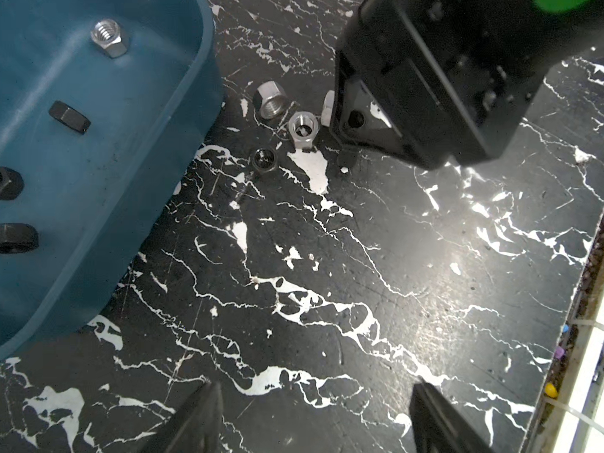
If a robot that mixes up left and right were told to grab the one on the left in this view, which of the silver nut seen at (108, 34) or the black nut seen at (6, 238) would it grab?
the silver nut
If this photo were flipped top to bottom, would the silver nut seen at (108, 34) appear to the left or right of the black nut seen at (6, 238)?
right
